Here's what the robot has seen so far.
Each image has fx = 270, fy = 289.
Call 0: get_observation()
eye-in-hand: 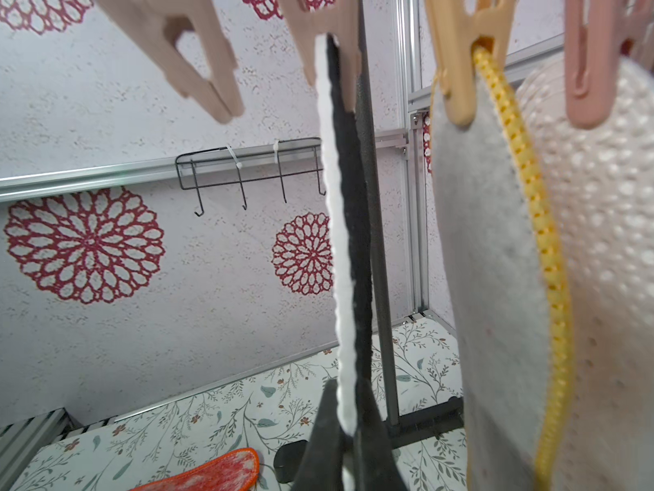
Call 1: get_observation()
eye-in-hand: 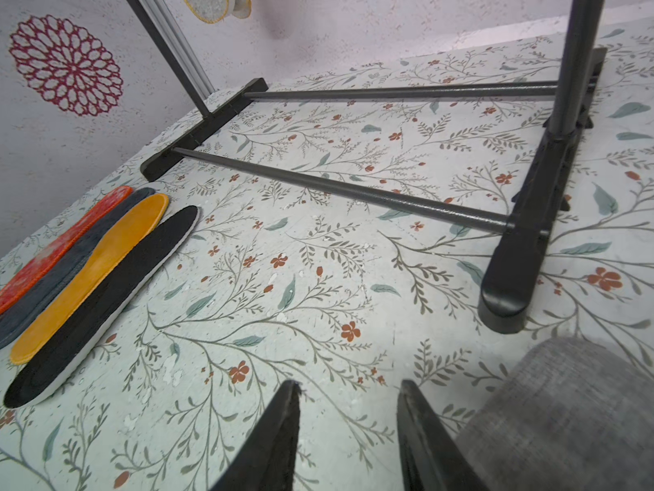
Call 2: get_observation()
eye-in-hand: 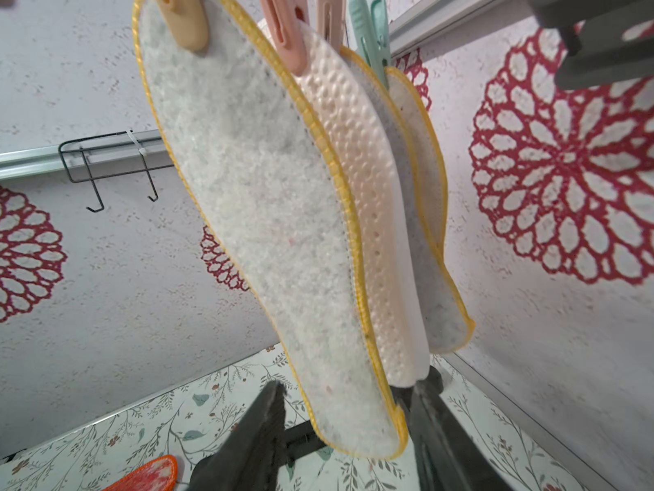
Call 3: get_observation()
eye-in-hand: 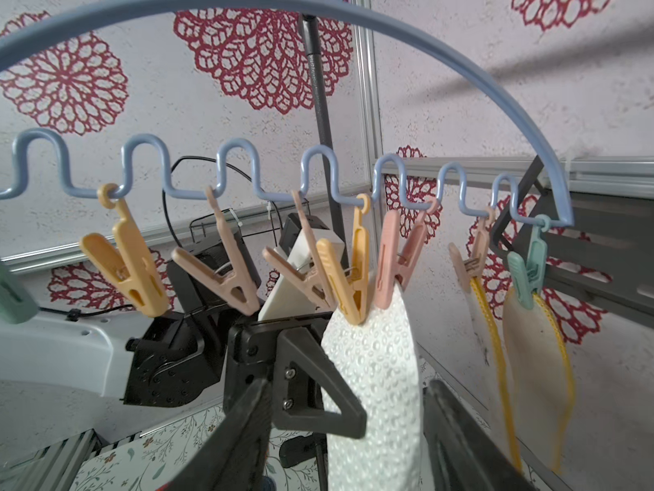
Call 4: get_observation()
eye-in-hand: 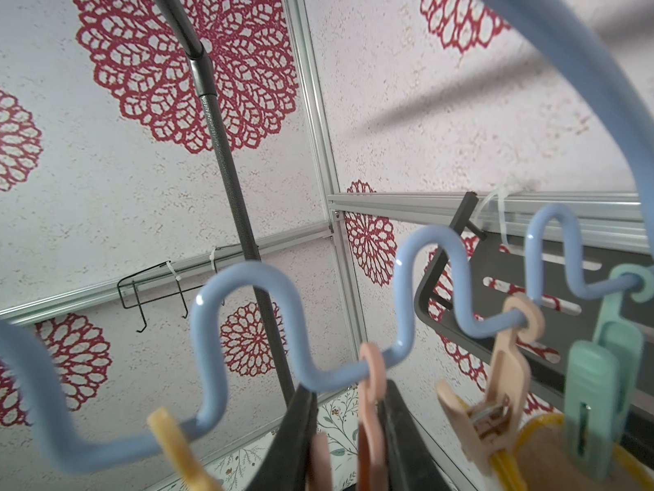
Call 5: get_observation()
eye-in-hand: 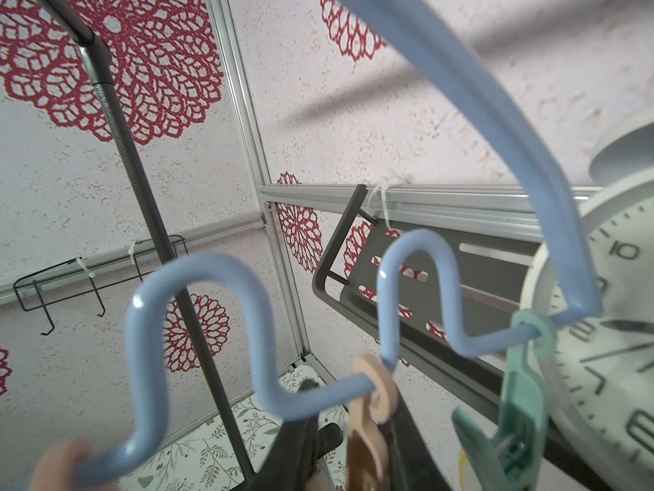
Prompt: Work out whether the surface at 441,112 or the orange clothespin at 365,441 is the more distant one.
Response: surface at 441,112

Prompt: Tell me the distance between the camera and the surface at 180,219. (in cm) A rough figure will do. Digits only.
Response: 62

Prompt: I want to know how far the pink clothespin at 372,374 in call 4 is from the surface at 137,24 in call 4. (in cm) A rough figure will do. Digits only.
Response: 68

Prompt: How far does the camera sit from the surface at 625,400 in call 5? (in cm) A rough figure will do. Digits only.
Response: 9

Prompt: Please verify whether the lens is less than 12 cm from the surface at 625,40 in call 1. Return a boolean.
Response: false

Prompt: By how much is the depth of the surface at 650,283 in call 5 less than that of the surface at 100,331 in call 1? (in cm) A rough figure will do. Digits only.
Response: 21

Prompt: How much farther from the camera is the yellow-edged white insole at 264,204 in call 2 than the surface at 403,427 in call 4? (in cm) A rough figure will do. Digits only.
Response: 5

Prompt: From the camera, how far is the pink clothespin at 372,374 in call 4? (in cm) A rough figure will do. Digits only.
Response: 8

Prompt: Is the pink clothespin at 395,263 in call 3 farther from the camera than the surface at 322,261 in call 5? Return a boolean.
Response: false

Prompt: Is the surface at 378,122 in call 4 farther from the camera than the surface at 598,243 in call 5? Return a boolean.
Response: true

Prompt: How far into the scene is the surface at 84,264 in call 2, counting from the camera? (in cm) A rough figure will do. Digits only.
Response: 48

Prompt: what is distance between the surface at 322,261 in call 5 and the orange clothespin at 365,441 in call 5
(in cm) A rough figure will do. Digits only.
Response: 21

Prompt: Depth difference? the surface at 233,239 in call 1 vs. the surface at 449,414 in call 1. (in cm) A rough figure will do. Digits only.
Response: 17

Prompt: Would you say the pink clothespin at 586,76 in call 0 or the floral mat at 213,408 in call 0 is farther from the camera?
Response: floral mat

